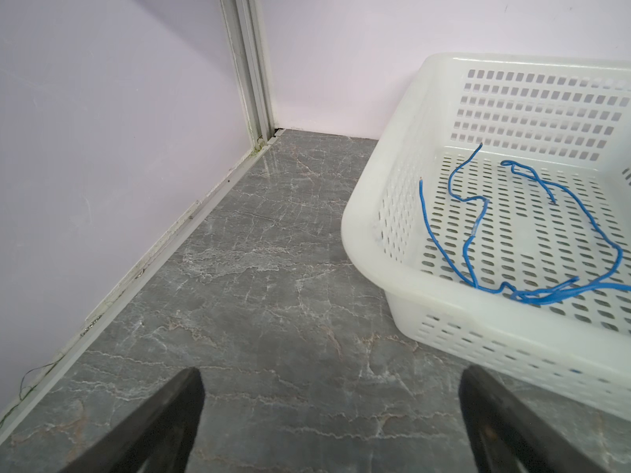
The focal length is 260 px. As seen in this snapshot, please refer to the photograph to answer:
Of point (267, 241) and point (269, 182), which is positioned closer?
point (267, 241)

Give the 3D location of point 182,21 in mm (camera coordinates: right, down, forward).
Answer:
(-152, -231, 308)

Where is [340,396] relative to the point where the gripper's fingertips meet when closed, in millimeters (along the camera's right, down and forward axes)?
(13, 48, 80)

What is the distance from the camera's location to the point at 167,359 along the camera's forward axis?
20.0 centimetres

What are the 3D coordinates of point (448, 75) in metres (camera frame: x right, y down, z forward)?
(0.166, -0.187, 0.321)

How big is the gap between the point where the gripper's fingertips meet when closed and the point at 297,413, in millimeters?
94

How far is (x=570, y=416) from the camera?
155mm

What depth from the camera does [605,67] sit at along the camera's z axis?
0.871 ft

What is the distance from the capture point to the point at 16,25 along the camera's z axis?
19.0 centimetres

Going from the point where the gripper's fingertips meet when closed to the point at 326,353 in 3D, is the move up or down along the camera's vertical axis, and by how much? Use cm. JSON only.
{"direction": "down", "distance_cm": 2.9}

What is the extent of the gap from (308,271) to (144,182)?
211 mm

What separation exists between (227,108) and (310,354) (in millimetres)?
358

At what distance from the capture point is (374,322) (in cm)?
20.5

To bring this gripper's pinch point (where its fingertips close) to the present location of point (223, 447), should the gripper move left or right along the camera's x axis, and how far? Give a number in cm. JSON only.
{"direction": "left", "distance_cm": 5.8}

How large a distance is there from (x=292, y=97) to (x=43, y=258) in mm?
370

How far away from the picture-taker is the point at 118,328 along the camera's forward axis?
22.0 centimetres

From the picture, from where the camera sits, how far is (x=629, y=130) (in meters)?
0.274

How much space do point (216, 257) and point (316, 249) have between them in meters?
0.097

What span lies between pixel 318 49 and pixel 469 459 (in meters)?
0.451

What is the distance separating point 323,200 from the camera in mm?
312

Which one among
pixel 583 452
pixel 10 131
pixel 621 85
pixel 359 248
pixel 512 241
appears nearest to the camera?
pixel 359 248

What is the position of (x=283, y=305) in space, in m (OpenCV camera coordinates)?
(-0.026, 0.053, 0.222)

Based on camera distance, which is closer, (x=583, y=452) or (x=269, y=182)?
(x=583, y=452)

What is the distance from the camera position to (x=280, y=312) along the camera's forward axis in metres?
0.218

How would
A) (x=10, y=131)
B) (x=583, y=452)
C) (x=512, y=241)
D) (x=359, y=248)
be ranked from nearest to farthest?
(x=359, y=248) < (x=583, y=452) < (x=10, y=131) < (x=512, y=241)

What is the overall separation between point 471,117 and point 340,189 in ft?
0.633

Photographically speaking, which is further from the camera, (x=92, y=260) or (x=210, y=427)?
(x=92, y=260)
